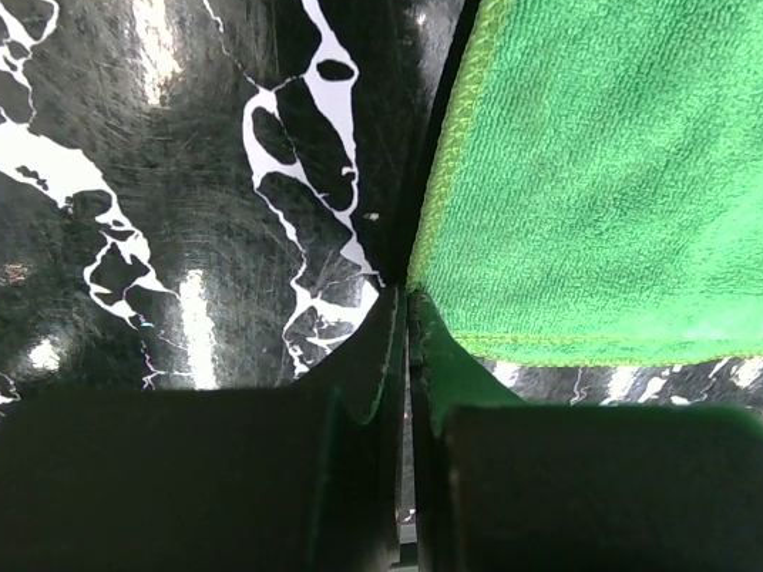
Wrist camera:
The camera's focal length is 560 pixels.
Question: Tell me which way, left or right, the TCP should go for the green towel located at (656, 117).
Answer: right

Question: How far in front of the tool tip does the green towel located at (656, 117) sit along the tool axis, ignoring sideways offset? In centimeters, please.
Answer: 2.1 cm

